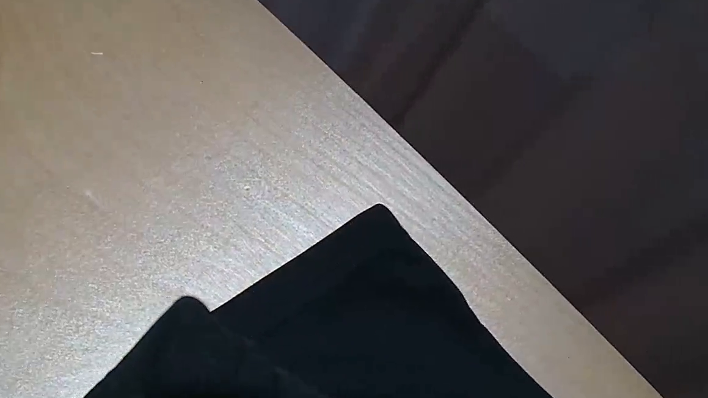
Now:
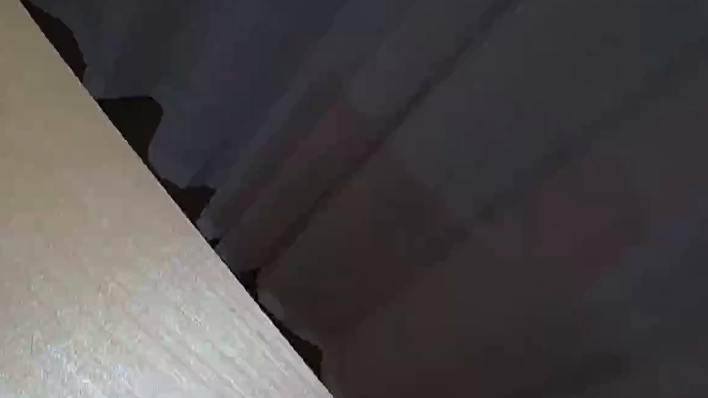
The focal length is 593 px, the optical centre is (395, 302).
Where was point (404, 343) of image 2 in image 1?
[524, 216]
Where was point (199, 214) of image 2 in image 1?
hidden
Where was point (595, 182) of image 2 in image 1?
[706, 12]
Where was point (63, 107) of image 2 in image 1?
out of view
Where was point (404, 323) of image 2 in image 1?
[522, 194]
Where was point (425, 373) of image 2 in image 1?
[548, 243]
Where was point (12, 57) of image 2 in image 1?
out of view
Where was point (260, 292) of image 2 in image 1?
hidden
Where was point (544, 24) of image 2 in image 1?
out of view
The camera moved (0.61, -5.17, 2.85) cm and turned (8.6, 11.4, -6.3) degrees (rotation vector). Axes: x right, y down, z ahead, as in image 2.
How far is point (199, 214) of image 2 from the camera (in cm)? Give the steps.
Same point in image 1: hidden, so can't triangulate
Estimated depth ≈ 115.5 cm
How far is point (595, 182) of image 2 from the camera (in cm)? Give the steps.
Same point in image 1: (706, 12)
Lens distortion: too large to triangulate
Estimated depth ≈ 70.7 cm
